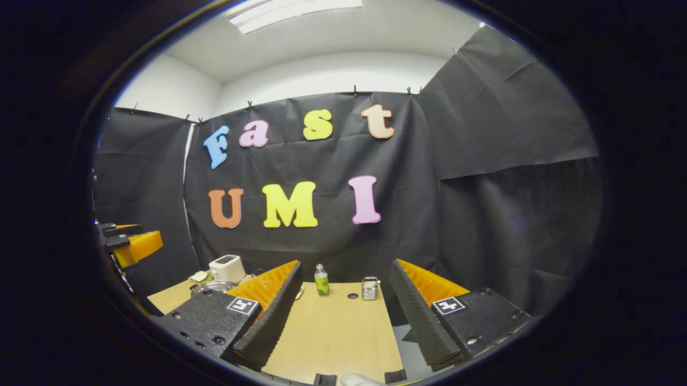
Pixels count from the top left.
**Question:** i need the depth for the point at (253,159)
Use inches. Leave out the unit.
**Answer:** 41.8

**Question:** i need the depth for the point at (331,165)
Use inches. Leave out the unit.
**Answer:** 41.5

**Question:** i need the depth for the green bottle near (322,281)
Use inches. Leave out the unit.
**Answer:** 27.5

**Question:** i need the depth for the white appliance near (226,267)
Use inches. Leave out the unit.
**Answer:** 27.5

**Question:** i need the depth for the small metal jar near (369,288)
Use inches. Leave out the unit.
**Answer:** 26.5

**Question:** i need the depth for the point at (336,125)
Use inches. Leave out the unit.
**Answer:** 42.1

